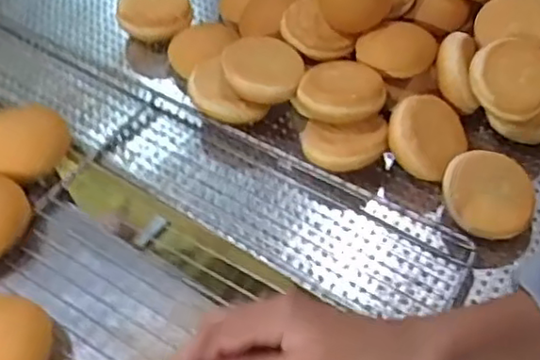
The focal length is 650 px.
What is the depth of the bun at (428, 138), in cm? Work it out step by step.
Edge pixels: (428, 94), (428, 181)
Physical size ≈ 10.0 cm
Apparent size = 181 - 94 = 87 px
Distance = focal length * physical size / apparent size = 650 * 10.0 / 87 = 74.7 cm
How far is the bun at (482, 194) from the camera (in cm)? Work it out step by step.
Edge pixels: (442, 194), (535, 194)
Physical size ≈ 10.2 cm
Apparent size = 535 - 442 = 93 px
Distance = focal length * physical size / apparent size = 650 * 10.2 / 93 = 71.3 cm
